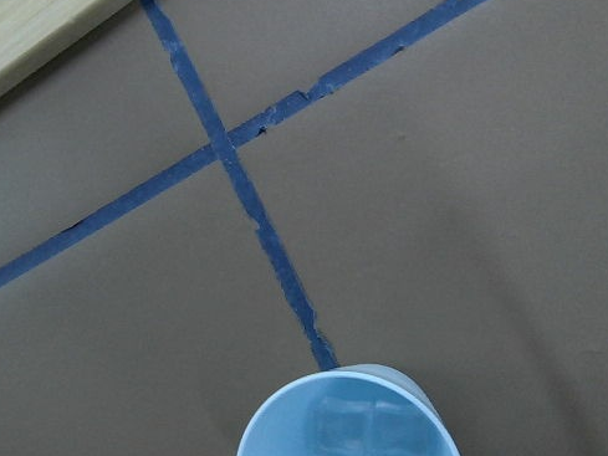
Operator: Please give distance of pixel column 151, row 216 from pixel column 164, row 328.
A: 5 in
B: 2 in
C: 11 in
D: 1 in
Robot: B
Operator: How far does pixel column 151, row 216 lie from the point of view of this shot?
A: 37 in
B: 12 in
C: 67 in
D: 21 in
Robot: B
Operator: How far away from the viewer does pixel column 164, row 328 sit?
A: 12 in
B: 7 in
Robot: A
Operator: need distance pixel column 394, row 0 to pixel column 52, row 98
A: 2 in
B: 8 in
C: 13 in
D: 4 in
Robot: B
Operator: Tell me the distance from the viewpoint to pixel column 394, row 0.
A: 7 in
B: 11 in
Robot: B
Operator: I'd like the distance from the camera to pixel column 119, row 31.
A: 24 in
B: 12 in
Robot: B
